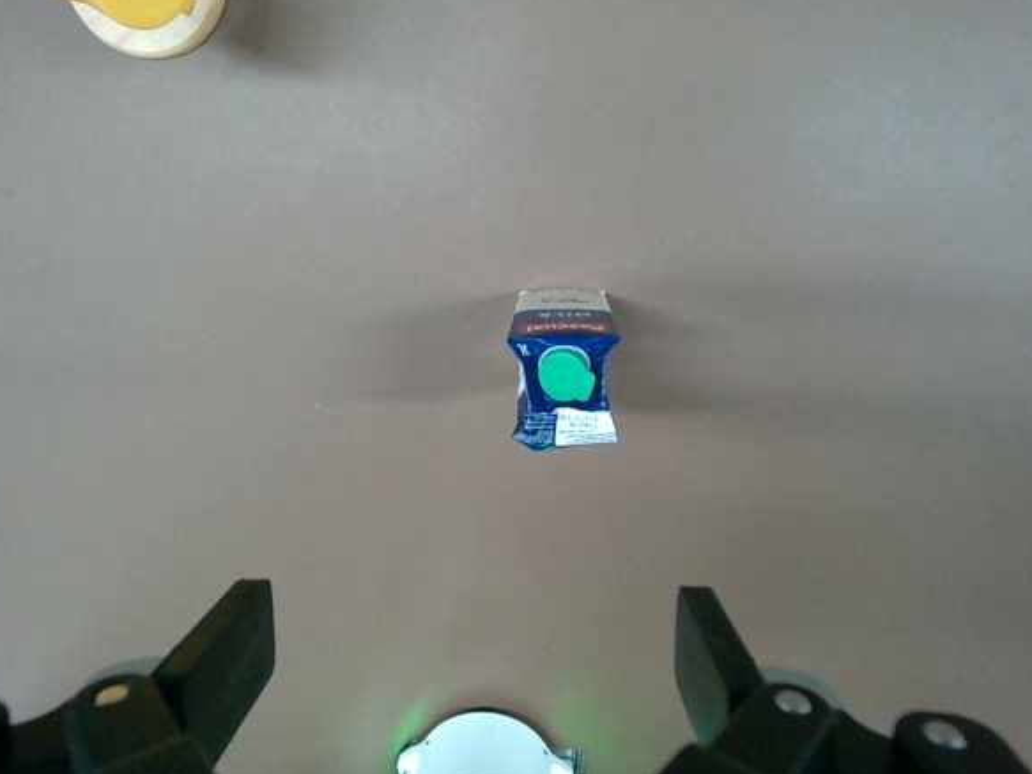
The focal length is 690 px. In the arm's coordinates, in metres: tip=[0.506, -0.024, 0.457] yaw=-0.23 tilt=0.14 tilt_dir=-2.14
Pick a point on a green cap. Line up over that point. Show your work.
Green cap: at (567, 374)
Spot straight below the gripper: (522, 371)
Gap right in the image: about 0.028 m
Gap up in the image: about 0.000 m
Image right, in the arm's axes = (cos(yaw), sin(yaw)) = (cos(-0.23), sin(-0.23)) = (0.974, -0.228)
Image up, in the arm's axes = (-sin(yaw), cos(yaw)) = (0.228, 0.974)
Move = gap right * image right + gap up * image up = 0.028 * (0.974, -0.228) + 0.000 * (0.228, 0.974) = (0.027, -0.006) m
New position = tip + move = (0.506, -0.024) + (0.027, -0.006) = (0.533, -0.030) m
Length of the move = sqrt(0.027^2 + (-0.006)^2) = 0.028 m
Lined up already (within 0.02 m)? 0.028 >= 0.02, so no
